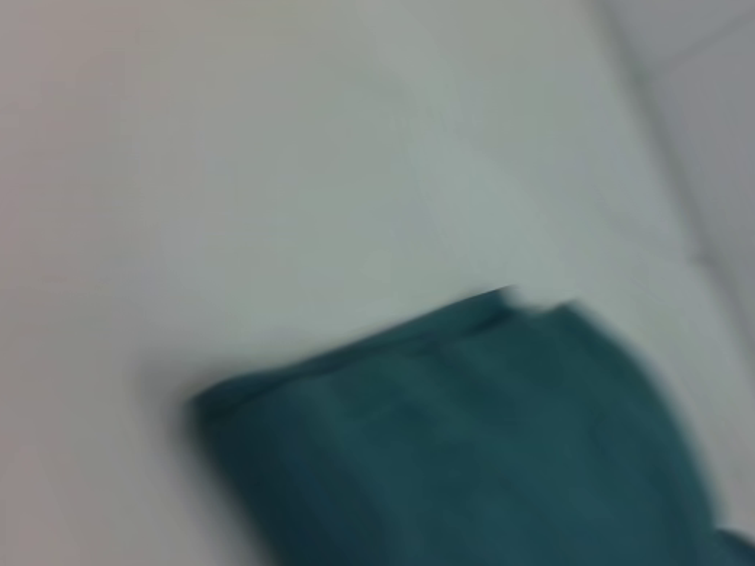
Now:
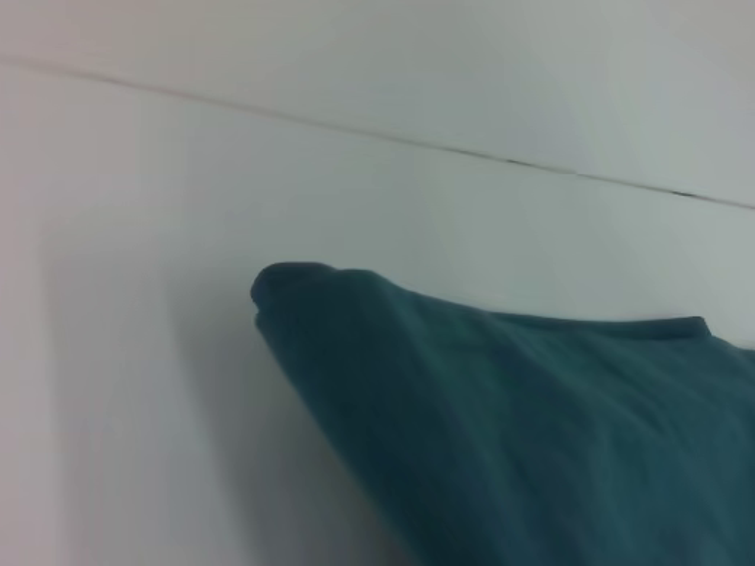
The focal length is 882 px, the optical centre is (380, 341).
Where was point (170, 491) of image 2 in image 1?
out of view
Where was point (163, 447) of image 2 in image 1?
out of view
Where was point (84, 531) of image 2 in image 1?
out of view
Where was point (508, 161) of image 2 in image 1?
out of view
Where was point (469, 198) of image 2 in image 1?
out of view
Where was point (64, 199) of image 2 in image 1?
out of view
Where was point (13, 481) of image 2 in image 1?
out of view
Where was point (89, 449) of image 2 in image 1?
out of view
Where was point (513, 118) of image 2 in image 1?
out of view
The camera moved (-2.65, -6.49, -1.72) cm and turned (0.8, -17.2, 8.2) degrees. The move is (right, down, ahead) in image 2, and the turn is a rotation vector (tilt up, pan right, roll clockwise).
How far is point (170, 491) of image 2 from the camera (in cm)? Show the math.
Match in image 1: out of view, so can't triangulate
Estimated depth ≈ 22.9 cm
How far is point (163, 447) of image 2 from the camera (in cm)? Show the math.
Match in image 1: out of view, so can't triangulate
Estimated depth ≈ 23.4 cm
